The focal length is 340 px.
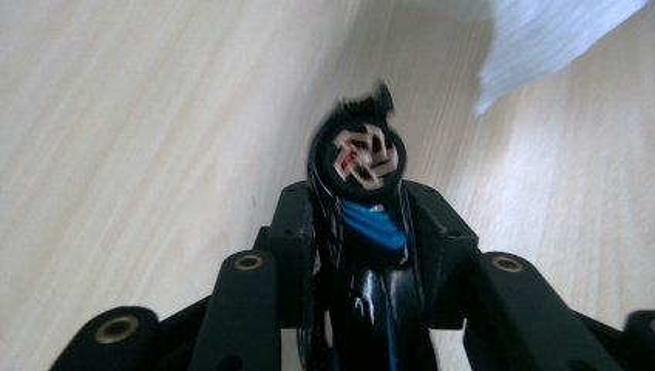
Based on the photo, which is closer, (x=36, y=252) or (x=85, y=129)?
(x=36, y=252)

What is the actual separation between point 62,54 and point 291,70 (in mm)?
149

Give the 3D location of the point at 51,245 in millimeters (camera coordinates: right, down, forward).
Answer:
(-138, 30, 167)

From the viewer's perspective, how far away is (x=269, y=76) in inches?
7.12

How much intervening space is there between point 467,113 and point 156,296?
0.548ft

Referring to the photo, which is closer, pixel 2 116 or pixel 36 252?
pixel 36 252

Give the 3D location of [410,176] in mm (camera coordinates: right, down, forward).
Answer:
(38, -4, 153)

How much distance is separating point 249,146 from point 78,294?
0.349 feet

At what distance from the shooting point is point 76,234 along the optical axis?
0.546ft

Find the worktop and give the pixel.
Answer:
[139,116]

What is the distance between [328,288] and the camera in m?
0.08

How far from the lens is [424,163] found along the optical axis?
15.5 cm

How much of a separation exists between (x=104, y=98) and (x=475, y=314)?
0.22 m

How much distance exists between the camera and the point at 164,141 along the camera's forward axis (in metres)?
0.18

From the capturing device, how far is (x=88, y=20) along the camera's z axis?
0.21 m

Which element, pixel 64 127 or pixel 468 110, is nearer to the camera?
pixel 468 110

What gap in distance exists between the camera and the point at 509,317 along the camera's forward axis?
50 millimetres

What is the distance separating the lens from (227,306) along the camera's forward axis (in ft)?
0.18
